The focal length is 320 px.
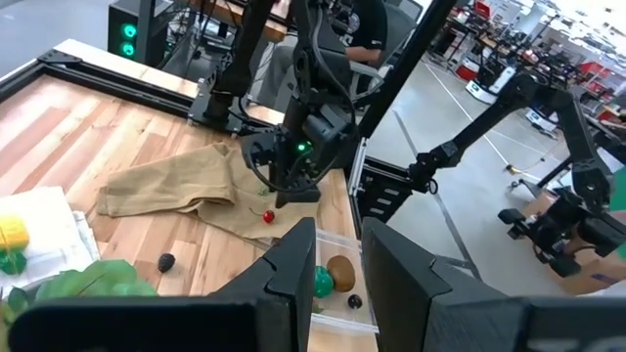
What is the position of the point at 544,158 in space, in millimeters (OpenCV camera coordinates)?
(3216, -280, 4399)

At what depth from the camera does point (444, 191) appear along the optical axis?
297.9 cm

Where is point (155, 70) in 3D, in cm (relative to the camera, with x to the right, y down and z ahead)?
(-43.8, -29.6, 86.3)

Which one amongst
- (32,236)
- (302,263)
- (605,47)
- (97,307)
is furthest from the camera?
(605,47)

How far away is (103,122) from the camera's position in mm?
646

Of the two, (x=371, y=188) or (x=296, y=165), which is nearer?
(x=296, y=165)

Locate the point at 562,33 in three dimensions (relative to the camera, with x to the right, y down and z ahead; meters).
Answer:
(3.825, -2.240, 4.834)

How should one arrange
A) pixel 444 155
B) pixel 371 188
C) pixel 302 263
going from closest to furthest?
pixel 302 263 → pixel 444 155 → pixel 371 188

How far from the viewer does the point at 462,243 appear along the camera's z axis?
2.442 m

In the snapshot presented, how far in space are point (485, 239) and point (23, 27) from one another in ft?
12.730

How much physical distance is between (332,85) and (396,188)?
571mm

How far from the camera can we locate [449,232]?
8.143 ft

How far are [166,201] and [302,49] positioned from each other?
35.2cm

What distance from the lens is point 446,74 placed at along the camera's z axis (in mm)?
5902

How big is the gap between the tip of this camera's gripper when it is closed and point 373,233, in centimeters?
1.8

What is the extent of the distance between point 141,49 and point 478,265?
2620mm

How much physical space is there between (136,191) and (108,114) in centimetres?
23.3

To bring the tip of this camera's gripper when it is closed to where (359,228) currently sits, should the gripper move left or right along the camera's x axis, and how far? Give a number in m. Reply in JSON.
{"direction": "right", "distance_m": 0.093}

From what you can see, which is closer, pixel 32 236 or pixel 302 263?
pixel 302 263

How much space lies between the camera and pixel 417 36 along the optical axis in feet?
2.181

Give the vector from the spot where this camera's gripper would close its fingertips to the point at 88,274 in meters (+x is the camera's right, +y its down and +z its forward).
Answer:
(-0.222, 0.070, 0.184)

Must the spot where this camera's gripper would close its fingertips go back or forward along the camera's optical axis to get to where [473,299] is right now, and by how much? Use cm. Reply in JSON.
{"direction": "back", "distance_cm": 5.3}

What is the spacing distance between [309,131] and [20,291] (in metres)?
0.346

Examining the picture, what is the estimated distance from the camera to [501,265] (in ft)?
8.024

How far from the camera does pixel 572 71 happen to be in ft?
15.742

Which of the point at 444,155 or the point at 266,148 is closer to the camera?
the point at 266,148

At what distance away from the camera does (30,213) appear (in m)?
0.439
